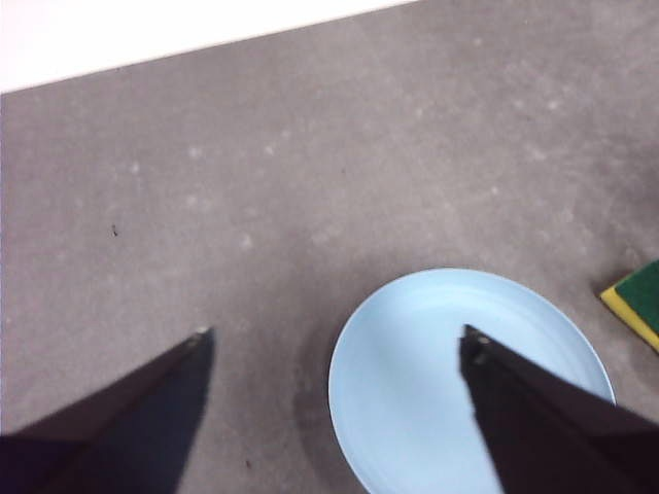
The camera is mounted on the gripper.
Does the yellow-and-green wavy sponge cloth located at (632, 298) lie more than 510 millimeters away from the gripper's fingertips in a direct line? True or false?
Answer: False.
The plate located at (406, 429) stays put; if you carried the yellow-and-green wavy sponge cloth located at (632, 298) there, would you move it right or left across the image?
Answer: Left.
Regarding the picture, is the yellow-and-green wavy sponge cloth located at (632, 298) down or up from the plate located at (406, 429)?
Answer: Up.
